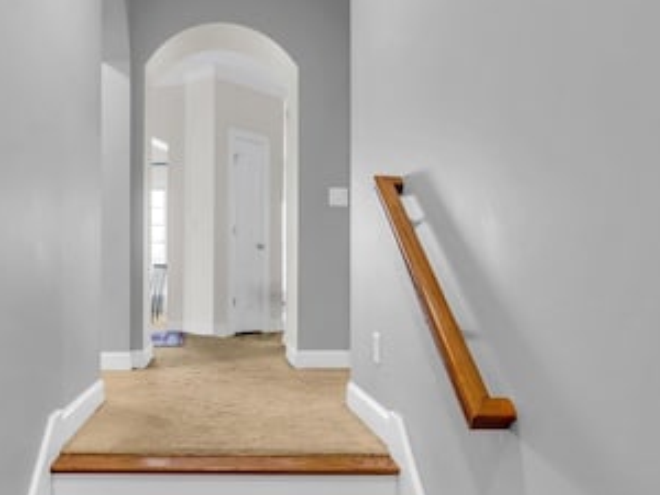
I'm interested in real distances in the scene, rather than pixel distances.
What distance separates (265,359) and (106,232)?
1478mm

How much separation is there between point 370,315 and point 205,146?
415cm

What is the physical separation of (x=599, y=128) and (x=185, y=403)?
7.59ft

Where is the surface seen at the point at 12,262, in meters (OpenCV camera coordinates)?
(-0.81, 0.04, 1.54)

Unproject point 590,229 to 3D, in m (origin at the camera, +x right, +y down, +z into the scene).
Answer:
(0.39, -0.02, 1.08)

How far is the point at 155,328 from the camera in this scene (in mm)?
7383

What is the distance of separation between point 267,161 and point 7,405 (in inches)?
224

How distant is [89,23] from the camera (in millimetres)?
2574

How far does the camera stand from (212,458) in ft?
6.71

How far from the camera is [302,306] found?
4.23 meters

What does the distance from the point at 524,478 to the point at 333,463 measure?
933 mm

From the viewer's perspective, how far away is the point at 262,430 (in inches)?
96.1

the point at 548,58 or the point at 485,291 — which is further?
the point at 485,291

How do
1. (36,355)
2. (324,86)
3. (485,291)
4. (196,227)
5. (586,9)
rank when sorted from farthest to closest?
(196,227)
(324,86)
(36,355)
(485,291)
(586,9)

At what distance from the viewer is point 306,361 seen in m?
4.18

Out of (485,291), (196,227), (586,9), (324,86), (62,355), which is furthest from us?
(196,227)

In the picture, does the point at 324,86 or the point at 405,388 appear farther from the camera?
the point at 324,86

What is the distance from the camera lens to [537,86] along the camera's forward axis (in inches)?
49.8

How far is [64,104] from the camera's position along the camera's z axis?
214 centimetres

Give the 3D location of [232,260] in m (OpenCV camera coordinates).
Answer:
(-1.00, 0.14, 6.41)

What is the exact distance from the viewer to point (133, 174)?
3.91 meters

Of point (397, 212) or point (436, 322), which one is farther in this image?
point (397, 212)

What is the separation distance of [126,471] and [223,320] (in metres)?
4.38
